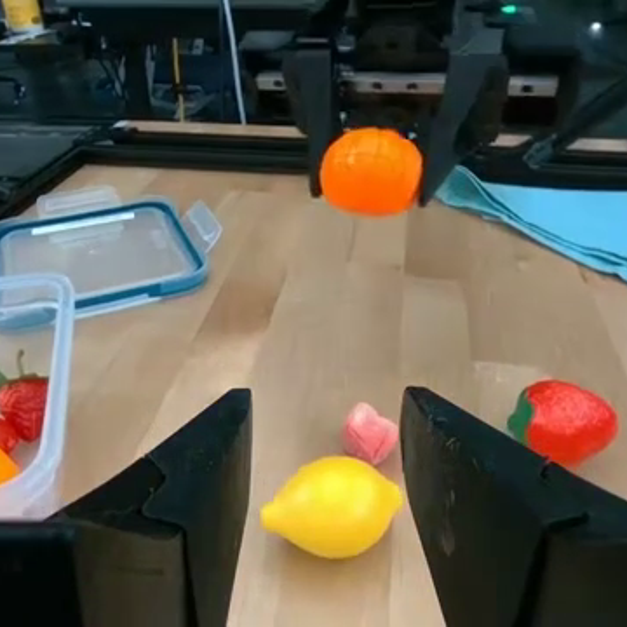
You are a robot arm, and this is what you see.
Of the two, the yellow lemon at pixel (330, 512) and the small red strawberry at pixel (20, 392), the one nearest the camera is the yellow lemon.
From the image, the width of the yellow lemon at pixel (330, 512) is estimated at 5 centimetres.
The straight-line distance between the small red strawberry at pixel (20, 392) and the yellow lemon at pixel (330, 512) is 18 centimetres.
